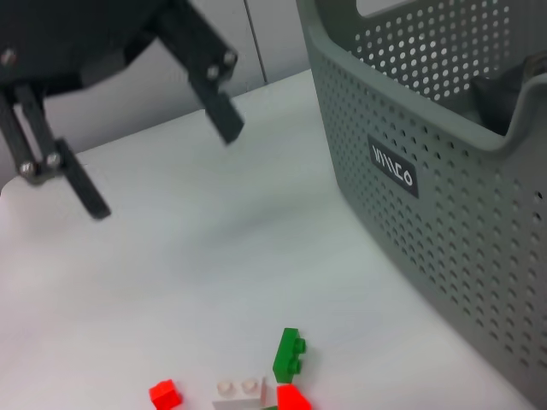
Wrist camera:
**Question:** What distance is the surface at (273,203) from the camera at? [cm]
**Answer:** Close to 47.8 cm.

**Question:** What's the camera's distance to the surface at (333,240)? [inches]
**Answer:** Looks like 16.4 in.

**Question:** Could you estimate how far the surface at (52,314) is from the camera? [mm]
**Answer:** Its depth is about 429 mm.

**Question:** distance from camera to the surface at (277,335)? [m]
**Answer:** Looks like 0.354 m.

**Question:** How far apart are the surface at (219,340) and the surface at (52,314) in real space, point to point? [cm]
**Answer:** 15.9 cm or so.

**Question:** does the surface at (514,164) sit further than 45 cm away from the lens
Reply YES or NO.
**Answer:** NO

